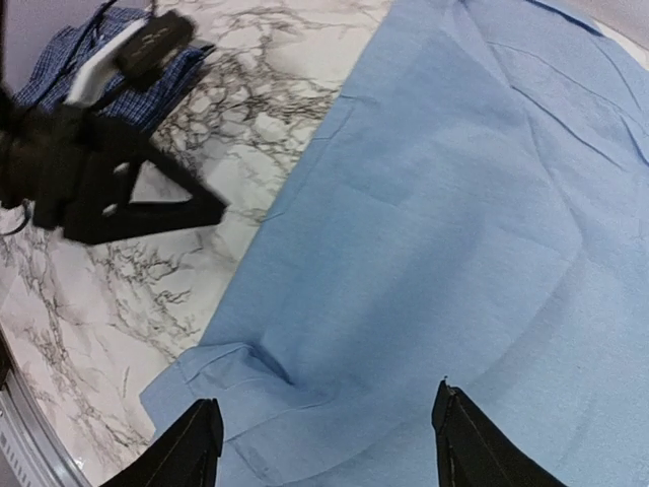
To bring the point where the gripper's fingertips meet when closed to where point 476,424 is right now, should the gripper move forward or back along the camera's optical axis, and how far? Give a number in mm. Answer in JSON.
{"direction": "back", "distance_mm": 22}

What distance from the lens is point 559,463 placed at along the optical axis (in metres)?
0.162

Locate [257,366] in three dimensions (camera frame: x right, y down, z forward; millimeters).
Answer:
(-39, 83, 219)

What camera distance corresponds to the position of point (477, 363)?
198 millimetres

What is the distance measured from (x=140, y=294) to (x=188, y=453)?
233 mm

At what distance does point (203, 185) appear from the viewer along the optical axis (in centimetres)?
18.0

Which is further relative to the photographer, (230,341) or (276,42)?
(276,42)

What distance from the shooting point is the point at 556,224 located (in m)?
0.212

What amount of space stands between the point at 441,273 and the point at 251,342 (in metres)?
0.137

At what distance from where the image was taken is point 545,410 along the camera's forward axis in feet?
0.581

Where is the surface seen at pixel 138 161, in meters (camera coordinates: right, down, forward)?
(-0.090, -0.040, 0.159)

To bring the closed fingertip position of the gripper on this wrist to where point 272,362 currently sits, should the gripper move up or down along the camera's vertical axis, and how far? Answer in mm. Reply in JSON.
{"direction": "down", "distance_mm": 30}

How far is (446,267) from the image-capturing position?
22.2 centimetres

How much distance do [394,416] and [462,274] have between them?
10.2 centimetres

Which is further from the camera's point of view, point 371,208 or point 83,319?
point 83,319

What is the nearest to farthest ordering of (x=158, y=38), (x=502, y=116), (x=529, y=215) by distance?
(x=158, y=38) < (x=529, y=215) < (x=502, y=116)

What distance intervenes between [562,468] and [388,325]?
16.6 cm

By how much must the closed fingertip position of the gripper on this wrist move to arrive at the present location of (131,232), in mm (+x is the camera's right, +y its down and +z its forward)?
(-96, -56, 70)

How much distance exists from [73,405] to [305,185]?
299 millimetres

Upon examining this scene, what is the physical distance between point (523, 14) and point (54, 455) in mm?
656

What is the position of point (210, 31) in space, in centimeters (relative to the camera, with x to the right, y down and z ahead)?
(-13.0, -25.6, 36.3)

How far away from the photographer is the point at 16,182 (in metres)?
0.140

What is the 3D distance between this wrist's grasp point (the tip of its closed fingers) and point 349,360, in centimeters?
12.7

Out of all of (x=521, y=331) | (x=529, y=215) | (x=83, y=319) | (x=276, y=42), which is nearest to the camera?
(x=521, y=331)

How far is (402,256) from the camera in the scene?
0.757ft

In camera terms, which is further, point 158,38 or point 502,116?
point 502,116

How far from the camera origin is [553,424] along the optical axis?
0.566ft
